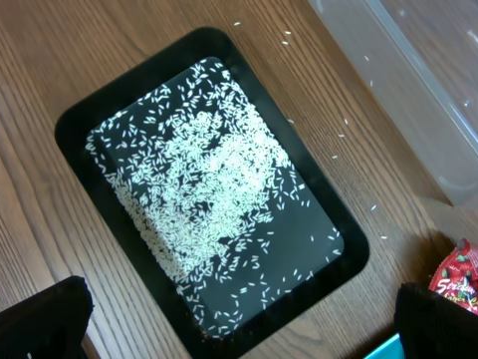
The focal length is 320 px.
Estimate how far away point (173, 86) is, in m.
0.34
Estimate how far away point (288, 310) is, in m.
0.31
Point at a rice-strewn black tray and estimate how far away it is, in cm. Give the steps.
Location: (351, 242)
Edges: (132, 68), (293, 320)
Size in pixels = √((293 − 132)² + (320 − 68)²) = 299 px
True size ≈ 27.8 cm
Distance from the camera = focal length × true size / size in pixels = 320 × 27.8 / 299 = 29.8 cm
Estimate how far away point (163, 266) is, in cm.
31.8
